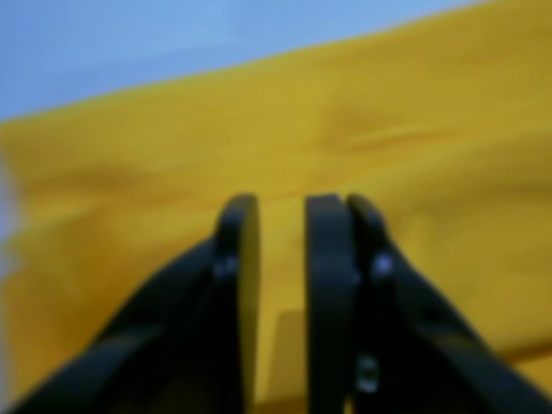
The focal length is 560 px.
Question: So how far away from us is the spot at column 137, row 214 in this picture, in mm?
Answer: Roughly 189 mm.

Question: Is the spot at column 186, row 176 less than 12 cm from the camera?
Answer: No.

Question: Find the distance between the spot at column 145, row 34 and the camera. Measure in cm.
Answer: 20.8 cm or so.

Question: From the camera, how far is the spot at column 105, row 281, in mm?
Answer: Approximately 183 mm.

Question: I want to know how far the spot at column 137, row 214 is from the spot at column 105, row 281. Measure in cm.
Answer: They're about 2.4 cm apart.

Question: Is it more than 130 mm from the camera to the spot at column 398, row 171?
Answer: Yes.

